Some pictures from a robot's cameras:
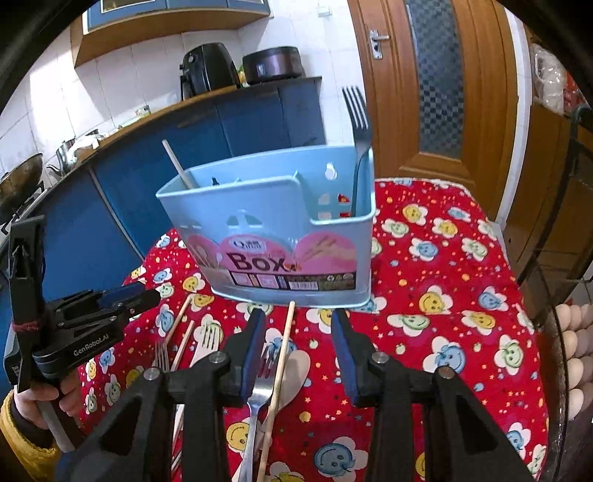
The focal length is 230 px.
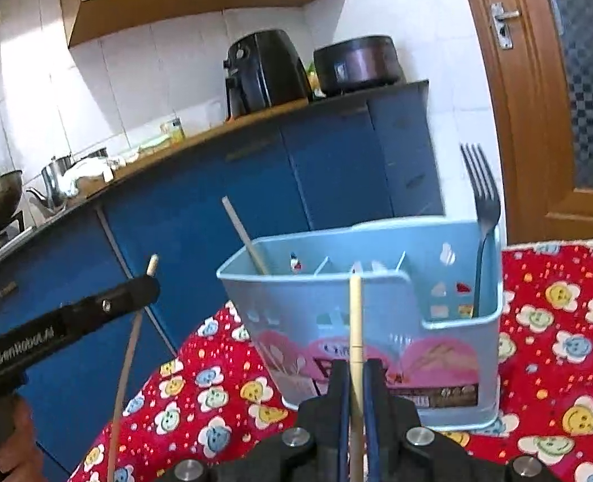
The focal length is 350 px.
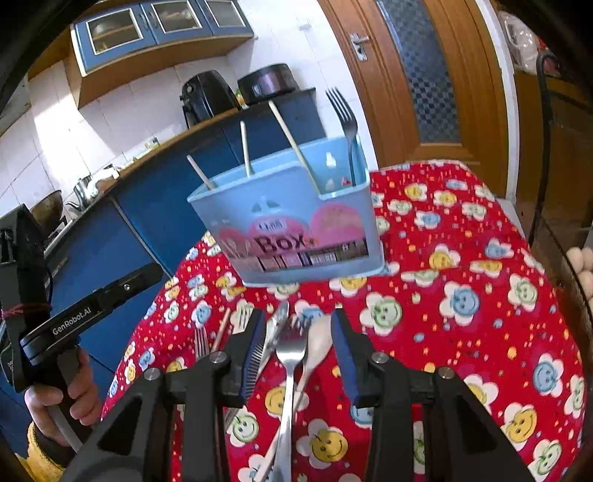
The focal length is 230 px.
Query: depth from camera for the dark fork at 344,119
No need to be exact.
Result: ~7 inches
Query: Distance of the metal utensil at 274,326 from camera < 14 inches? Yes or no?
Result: Yes
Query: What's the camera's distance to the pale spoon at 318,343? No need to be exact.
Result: ~7 inches
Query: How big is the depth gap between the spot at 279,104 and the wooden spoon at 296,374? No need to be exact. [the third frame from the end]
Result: ~28 inches
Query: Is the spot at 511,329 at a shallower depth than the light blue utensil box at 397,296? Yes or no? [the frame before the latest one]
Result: No
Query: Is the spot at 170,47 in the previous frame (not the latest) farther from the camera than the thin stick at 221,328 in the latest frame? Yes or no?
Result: Yes
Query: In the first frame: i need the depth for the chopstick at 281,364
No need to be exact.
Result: ~7 inches
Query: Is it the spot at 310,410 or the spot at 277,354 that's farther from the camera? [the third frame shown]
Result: The spot at 277,354
